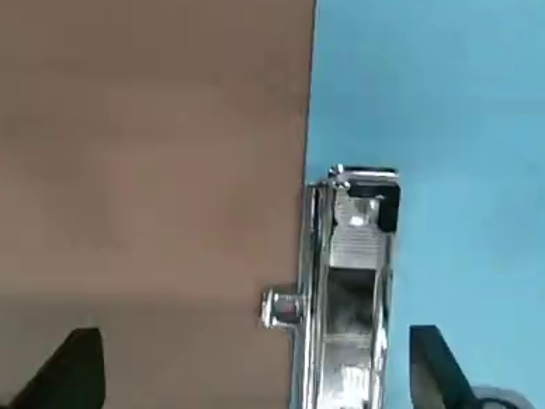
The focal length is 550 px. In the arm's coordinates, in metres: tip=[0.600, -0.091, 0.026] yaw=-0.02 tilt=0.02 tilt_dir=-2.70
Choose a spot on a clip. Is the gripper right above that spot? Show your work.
Clip: at (349, 308)
Where the gripper would land: (265, 305)
Offset right in the image ≈ 0.026 m
Offset up in the image ≈ 0.001 m
Image right, in the arm's axes = (cos(yaw), sin(yaw)) = (cos(-0.02), sin(-0.02)) = (1.000, -0.020)
Image up, in the arm's axes = (-sin(yaw), cos(yaw)) = (0.020, 1.000)
Move = offset right * image right + offset up * image up = 0.026 * (1.000, -0.020) + 0.001 * (0.020, 1.000) = (0.026, 0.000) m
Goal = tip + move = (0.600, -0.091) + (0.026, 0.000) = (0.626, -0.091) m
Distance to move = sqrt(0.026^2 + 0.000^2) = 0.026 m
Lined up (within 0.02 m)? 0.026 >= 0.02, so no
